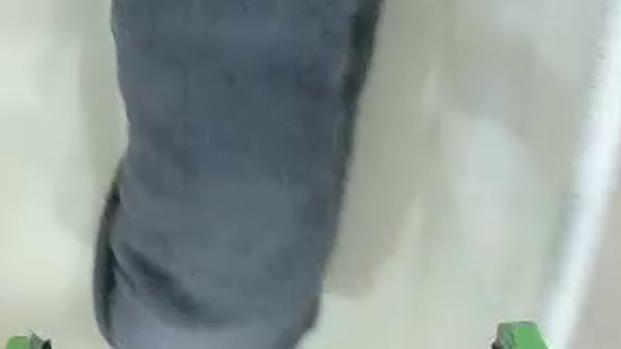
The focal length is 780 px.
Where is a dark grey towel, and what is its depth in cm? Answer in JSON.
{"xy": [243, 13], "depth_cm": 19.2}
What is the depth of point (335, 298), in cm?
31.2
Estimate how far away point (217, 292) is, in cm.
22.6
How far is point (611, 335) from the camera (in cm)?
32.1
